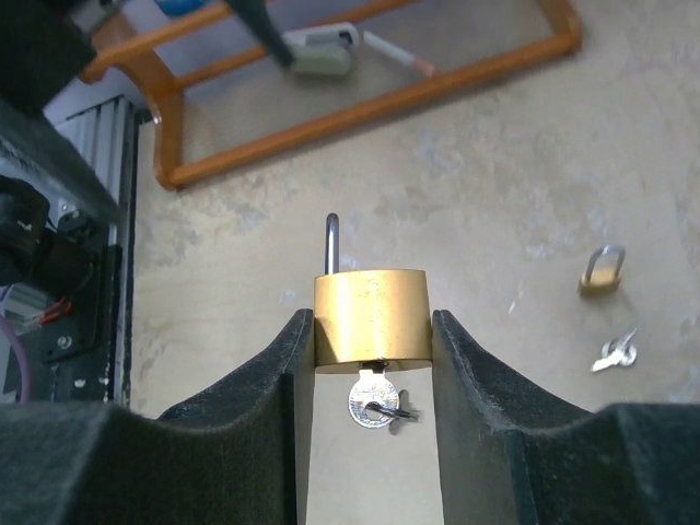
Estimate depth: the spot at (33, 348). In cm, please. It's about 54.1 cm away.
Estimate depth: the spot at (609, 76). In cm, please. It's about 47.0 cm away.
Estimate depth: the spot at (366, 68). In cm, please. It's about 57.4 cm away.
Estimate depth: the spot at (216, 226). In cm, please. It's about 54.9 cm away.
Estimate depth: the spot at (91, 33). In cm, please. It's about 22.4 cm away.
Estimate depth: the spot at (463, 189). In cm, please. It's about 46.6 cm away.
